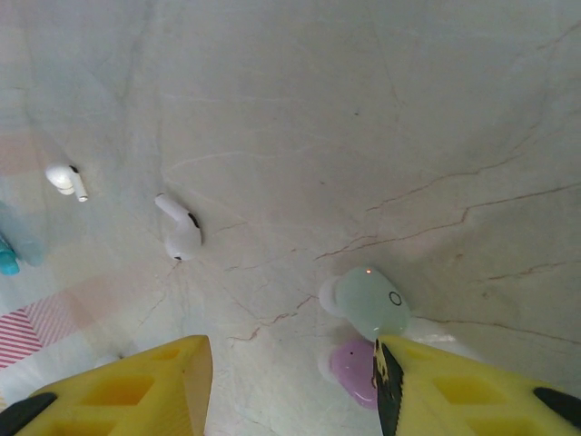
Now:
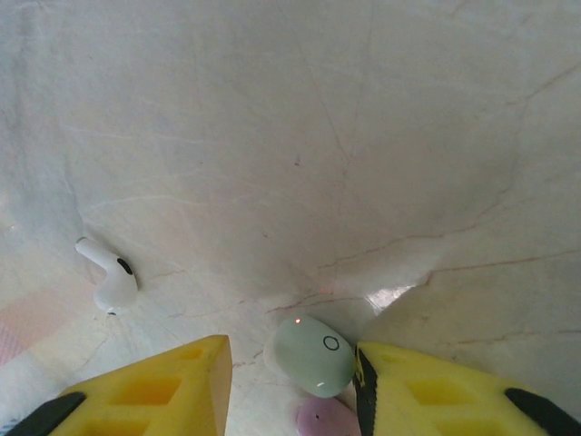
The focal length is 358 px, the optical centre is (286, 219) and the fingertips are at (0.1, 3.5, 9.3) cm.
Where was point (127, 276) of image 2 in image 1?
[194, 229]
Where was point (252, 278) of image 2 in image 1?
[306, 225]
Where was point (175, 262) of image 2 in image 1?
[238, 215]
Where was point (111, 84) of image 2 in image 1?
[209, 55]
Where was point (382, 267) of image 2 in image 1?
[423, 206]
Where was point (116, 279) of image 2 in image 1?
[185, 229]
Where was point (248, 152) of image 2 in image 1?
[316, 106]
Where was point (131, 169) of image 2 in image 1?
[213, 128]
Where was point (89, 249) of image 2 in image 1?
[165, 203]
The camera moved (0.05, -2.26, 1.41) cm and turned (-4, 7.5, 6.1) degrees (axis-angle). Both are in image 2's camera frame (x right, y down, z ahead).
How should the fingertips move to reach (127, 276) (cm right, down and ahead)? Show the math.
Same point in image 1: (194, 229)
Lens distortion: small
Corrected for the turn = (194, 229) rotated by (4, -7.5, -6.1) degrees = (142, 217)
Disparity in y = 217 − 276 = -59 px
Pixels from centre = 217 − 219 = -2 px
Depth = (focal length × move down − pixels from centre × move ahead) / disparity = (358 × (-2.26) − (-2) × 1.41) / (-59) = (-809.08 − (-2.82)) / (-59) = -806.26 / (-59) = 13.7 cm
Right of the camera = (x − centre x) × depth / focal length = (127 − 286) × 13.7 / 358 = -6.1 cm
Down from the camera = (y − centre y) × depth / focal length = (276 − 219) × 13.7 / 358 = 2.2 cm
Offset = (right, down, depth) − fingertips = (-6.1, 2.2, 13.7) − (0.1, 3.5, 9.3) = (-6.2, -1.3, 4.4) cm
Between the fingers? no
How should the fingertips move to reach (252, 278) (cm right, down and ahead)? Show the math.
Same point in image 1: (306, 225)
Lens distortion: small
Corrected for the turn = (306, 225) rotated by (4, -7.5, -6.1) degrees = (258, 200)
Disparity in y = 200 − 278 = -78 px
Pixels from centre = 200 − 219 = -19 px
Depth = (focal length × move down − pixels from centre × move ahead) / disparity = (358 × (-2.26) − (-19) × 1.41) / (-78) = (-809.08 − (-26.79)) / (-78) = -782.29 / (-78) = 10.0 cm
Right of the camera = (x − centre x) × depth / focal length = (252 − 286) × 10.0 / 358 = -0.9 cm
Down from the camera = (y − centre y) × depth / focal length = (278 − 219) × 10.0 / 358 = 1.6 cm
Offset = (right, down, depth) − fingertips = (-0.9, 1.6, 10.0) − (0.1, 3.5, 9.3) = (-1.0, -1.9, 0.7) cm
Between the fingers? maybe
